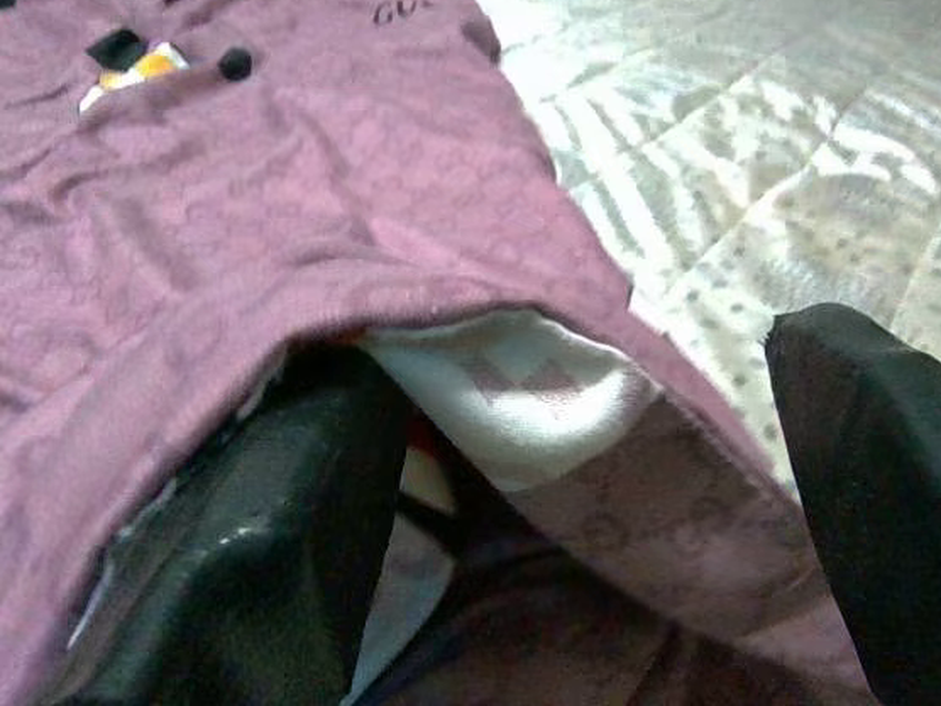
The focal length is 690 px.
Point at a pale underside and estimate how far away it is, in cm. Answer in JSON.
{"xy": [508, 395], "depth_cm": 7.8}
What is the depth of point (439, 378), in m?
0.075
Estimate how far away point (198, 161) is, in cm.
37.1
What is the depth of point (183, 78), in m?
0.466
